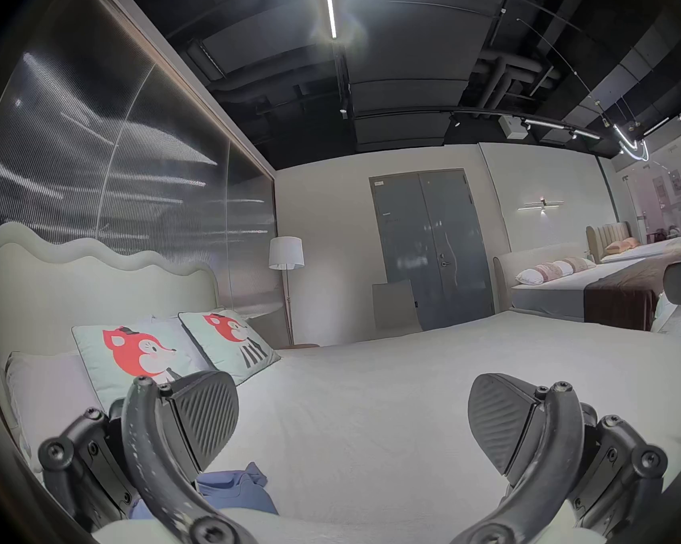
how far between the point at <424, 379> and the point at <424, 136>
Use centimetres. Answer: Best guess: 319.8 cm.
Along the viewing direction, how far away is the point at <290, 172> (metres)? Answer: Approximately 3.162 m.
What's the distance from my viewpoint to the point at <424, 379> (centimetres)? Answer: It's roughly 63.0 cm from the lens.
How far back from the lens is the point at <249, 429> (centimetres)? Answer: I'd estimate 46.5 cm.
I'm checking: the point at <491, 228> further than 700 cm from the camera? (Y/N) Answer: N
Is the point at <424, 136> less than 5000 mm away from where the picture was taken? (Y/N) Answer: Y
